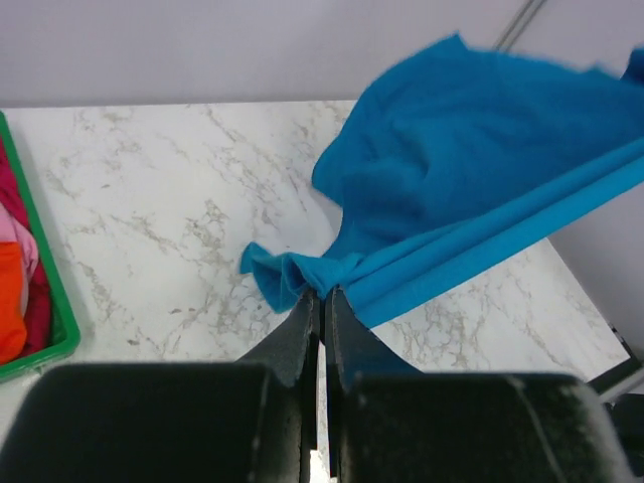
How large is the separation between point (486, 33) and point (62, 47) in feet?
2.71

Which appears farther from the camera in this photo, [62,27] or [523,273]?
[523,273]

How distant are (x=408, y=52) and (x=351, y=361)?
0.89m

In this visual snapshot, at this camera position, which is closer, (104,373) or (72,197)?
(104,373)

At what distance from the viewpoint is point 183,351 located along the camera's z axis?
0.50m

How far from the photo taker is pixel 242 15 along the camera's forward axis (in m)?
0.63

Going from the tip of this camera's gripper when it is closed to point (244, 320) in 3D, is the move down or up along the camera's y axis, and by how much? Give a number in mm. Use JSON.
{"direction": "down", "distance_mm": 89}

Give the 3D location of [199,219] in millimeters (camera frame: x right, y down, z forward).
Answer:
(-197, -36, 607)

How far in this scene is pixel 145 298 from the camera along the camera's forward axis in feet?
1.71

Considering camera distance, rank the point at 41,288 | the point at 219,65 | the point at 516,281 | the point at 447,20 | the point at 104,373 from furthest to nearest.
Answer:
the point at 447,20 → the point at 516,281 → the point at 219,65 → the point at 41,288 → the point at 104,373

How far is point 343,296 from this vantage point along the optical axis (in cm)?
12.9

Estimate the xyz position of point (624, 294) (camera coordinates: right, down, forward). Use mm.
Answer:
(602, 104, 790)

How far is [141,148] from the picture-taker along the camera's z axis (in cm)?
64.3

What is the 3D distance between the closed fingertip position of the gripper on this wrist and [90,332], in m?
0.45

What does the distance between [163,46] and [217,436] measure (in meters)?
0.72

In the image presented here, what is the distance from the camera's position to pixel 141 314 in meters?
0.51

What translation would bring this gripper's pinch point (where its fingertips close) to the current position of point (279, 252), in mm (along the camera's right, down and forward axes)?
(-74, -4, 472)

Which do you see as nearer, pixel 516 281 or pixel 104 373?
pixel 104 373

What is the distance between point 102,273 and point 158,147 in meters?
0.24

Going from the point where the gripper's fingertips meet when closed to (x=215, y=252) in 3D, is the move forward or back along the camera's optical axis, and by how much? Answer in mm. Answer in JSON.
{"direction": "forward", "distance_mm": 439}

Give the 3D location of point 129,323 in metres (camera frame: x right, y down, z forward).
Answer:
(-0.253, 0.103, 0.500)

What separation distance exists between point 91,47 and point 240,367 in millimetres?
715

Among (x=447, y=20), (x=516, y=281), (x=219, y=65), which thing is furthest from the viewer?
(x=447, y=20)

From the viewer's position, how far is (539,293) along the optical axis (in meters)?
0.75

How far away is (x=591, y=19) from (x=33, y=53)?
0.97 meters

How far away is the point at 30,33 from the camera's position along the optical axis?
1.767 feet

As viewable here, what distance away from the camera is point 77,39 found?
0.57 m
